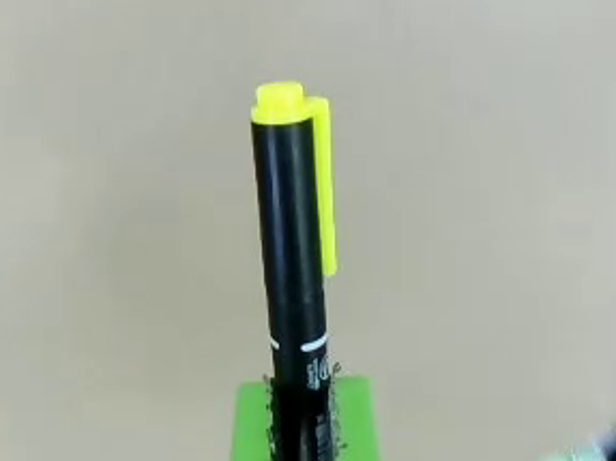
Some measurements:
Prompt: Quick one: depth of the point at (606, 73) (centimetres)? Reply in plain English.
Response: The camera is 27.2 centimeters from the point at (606, 73).

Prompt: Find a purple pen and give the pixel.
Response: I'd need a view that shows the purple pen, and this one doesn't.

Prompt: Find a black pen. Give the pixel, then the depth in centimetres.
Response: (295, 316), 13.1 centimeters

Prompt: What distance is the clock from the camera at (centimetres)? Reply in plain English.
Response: This photo doesn't show any clock.

